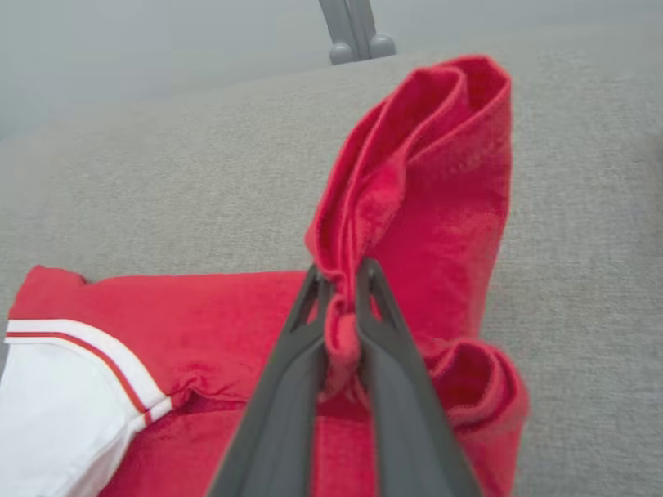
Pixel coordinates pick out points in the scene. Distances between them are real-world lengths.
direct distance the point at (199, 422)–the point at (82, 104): 35 inches
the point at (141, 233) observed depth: 12 inches
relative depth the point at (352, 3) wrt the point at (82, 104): -10 inches
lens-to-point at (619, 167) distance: 9 inches
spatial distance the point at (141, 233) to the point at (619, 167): 13 inches
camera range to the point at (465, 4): 22 inches
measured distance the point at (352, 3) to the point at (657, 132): 20 inches
